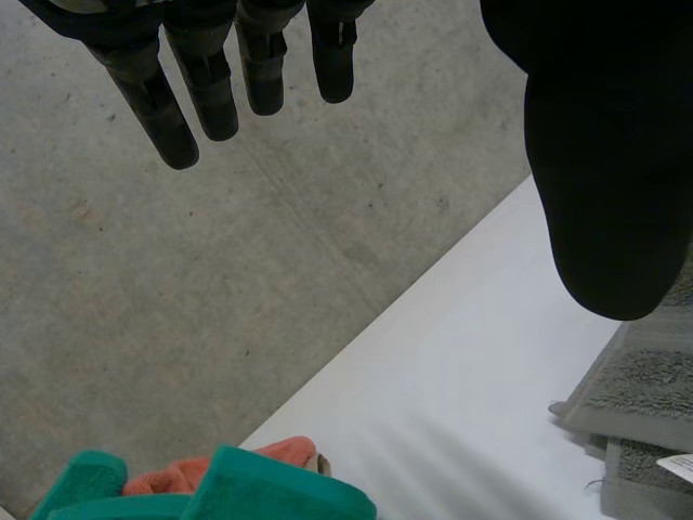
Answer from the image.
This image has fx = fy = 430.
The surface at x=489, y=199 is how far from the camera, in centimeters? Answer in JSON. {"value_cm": 79.4}
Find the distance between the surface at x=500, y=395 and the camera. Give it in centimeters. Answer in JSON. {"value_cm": 35.3}
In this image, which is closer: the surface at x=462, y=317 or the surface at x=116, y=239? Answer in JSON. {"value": "surface at x=462, y=317"}
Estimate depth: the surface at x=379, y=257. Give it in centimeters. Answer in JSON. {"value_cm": 72.8}
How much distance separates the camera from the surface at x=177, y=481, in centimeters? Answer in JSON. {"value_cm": 36.4}
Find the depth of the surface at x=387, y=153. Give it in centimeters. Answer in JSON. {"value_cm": 73.2}
